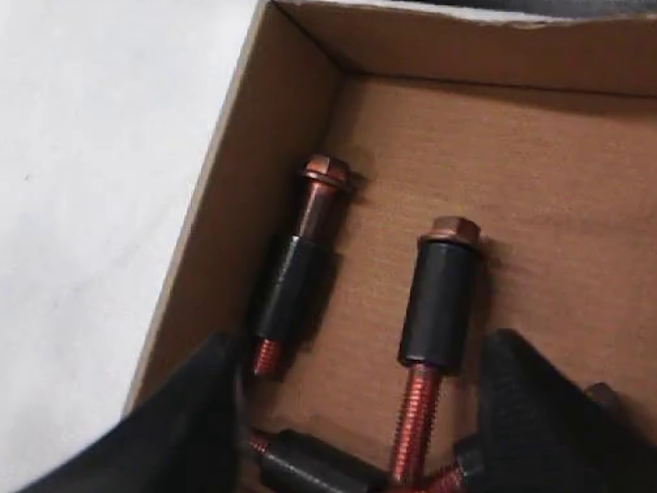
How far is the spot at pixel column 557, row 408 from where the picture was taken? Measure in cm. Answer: The camera is 9.4 cm from the spot at pixel column 557, row 408.
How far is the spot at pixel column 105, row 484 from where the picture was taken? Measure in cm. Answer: The camera is 7.9 cm from the spot at pixel column 105, row 484.
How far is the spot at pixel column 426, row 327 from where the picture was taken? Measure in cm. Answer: The camera is 19.4 cm from the spot at pixel column 426, row 327.
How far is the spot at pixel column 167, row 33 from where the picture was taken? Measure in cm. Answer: The camera is 29.0 cm from the spot at pixel column 167, row 33.
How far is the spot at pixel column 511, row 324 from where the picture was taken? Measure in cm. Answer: The camera is 19.8 cm from the spot at pixel column 511, row 324.
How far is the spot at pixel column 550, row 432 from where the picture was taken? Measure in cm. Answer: The camera is 8.7 cm from the spot at pixel column 550, row 432.
